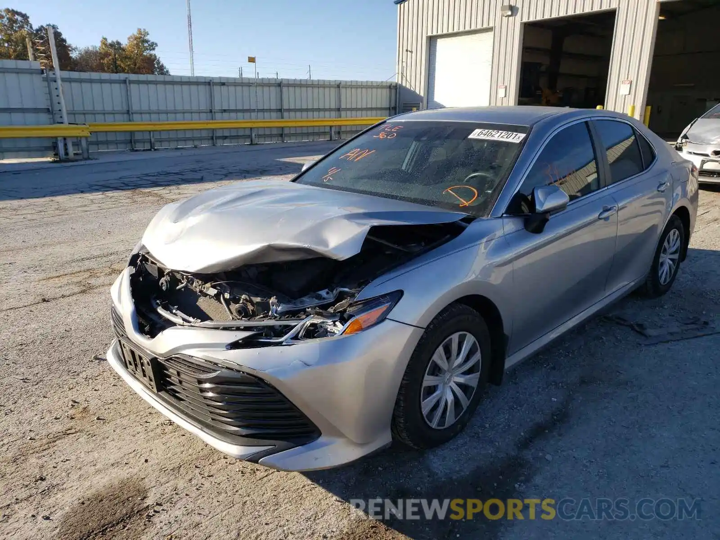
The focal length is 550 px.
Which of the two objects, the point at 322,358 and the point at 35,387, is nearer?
the point at 322,358

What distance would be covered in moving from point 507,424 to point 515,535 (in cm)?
82

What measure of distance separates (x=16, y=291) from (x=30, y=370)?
68.6 inches

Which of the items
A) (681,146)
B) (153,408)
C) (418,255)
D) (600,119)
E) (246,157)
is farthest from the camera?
(246,157)

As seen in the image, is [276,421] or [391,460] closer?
[276,421]

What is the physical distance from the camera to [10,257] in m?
6.03

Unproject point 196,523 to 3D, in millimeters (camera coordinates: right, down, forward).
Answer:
(-695, 1075, 2350)

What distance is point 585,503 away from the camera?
2.49m

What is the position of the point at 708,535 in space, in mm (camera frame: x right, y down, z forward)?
(1451, 1103, 2301)

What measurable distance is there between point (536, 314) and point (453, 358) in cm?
79

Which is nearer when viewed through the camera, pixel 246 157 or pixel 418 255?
pixel 418 255

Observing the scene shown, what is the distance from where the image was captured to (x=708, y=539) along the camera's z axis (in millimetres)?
2279

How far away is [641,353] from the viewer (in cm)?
391

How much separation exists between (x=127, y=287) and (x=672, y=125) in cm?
2999

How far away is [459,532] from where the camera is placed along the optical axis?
2324 mm

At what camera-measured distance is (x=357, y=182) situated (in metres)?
3.71

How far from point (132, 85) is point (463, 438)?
17902 mm

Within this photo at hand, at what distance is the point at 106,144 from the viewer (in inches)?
663

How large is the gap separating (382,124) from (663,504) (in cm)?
312

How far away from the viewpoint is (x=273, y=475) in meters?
2.68

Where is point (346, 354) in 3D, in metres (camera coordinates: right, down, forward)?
(-0.06, 0.34, 2.25)

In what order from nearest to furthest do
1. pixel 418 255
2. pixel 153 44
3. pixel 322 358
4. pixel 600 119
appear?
pixel 322 358 < pixel 418 255 < pixel 600 119 < pixel 153 44

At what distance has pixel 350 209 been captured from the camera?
9.63ft
